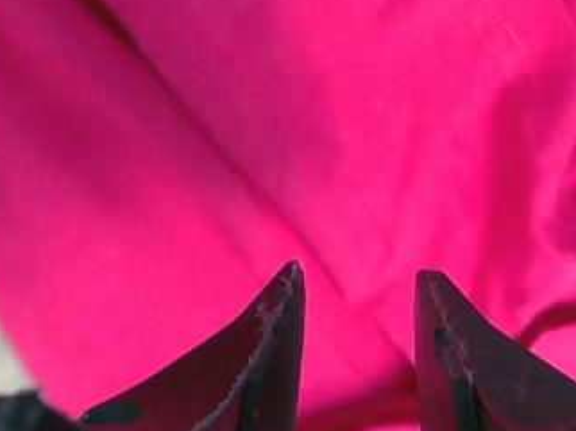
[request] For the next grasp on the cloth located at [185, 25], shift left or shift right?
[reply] left
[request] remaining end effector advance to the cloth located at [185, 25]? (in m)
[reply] 0.046
